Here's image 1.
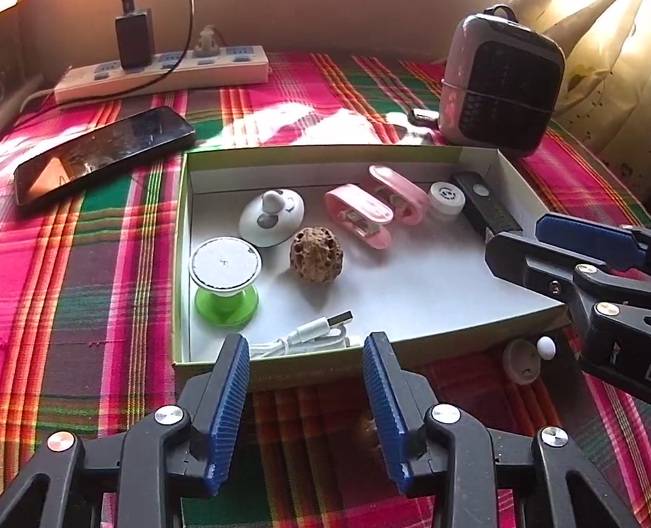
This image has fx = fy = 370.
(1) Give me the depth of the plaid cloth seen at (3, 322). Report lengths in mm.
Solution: 158
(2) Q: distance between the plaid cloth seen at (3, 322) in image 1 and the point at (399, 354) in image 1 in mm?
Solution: 224
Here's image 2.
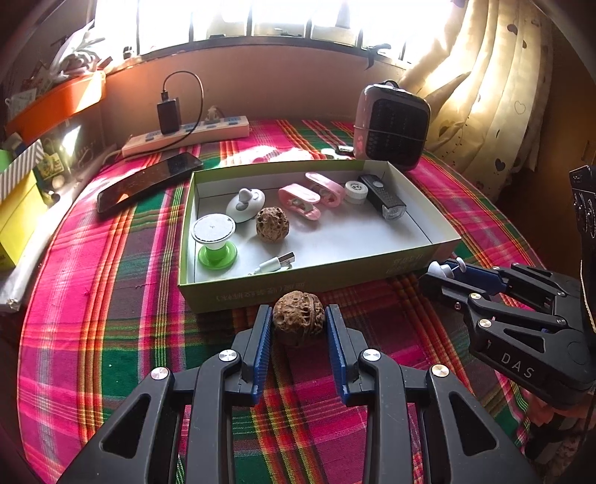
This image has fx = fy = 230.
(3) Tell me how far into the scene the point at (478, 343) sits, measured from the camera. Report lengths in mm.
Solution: 81
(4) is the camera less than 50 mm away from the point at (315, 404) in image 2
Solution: no
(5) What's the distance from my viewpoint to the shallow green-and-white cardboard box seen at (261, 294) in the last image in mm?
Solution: 153
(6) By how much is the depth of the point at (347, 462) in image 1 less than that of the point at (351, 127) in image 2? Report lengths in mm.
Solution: 349
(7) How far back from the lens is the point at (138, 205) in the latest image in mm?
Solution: 229
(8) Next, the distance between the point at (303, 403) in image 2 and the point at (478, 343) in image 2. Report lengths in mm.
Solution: 105
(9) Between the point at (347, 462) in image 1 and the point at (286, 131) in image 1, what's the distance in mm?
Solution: 265
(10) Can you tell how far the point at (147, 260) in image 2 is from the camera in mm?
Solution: 178
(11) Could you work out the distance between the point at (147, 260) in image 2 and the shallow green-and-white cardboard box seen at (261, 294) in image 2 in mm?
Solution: 118
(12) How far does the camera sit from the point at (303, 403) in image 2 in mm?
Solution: 118
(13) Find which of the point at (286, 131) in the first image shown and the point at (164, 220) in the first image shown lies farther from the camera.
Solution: point at (286, 131) in the first image shown
